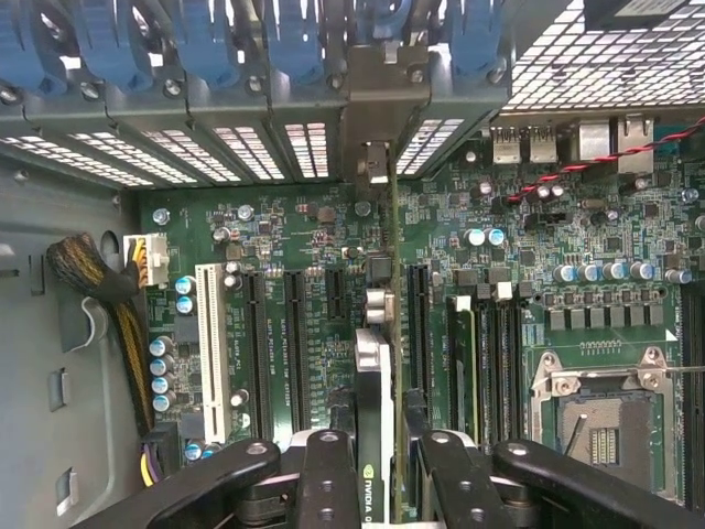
Prompt: Along the viewing direction, how far away is the spot at (310, 271)?
Response: 0.219 meters, roughly.

Prompt: Find a silver bracket and give the pixel.
Response: (375, 105)

Prompt: Point to the green motherboard, then give the depth in metres.
Response: (286, 220), 0.218 meters

